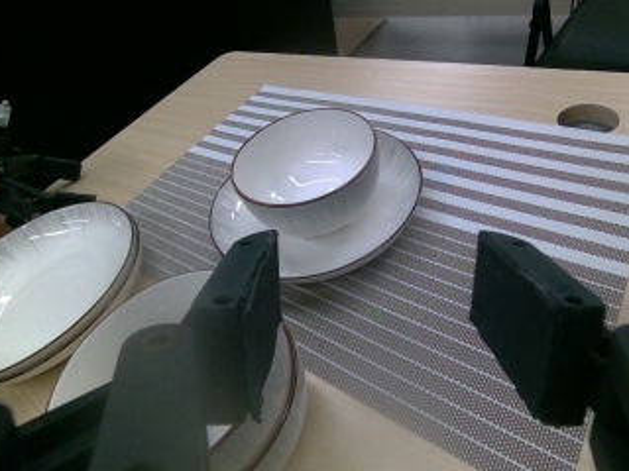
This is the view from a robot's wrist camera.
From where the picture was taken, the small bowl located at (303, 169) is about three hundred fifty-seven millimetres away.
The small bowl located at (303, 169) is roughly one hundred ten millimetres across.
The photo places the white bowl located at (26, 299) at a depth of three hundred eighty millimetres.
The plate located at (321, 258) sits three hundred thirty-three millimetres from the camera.
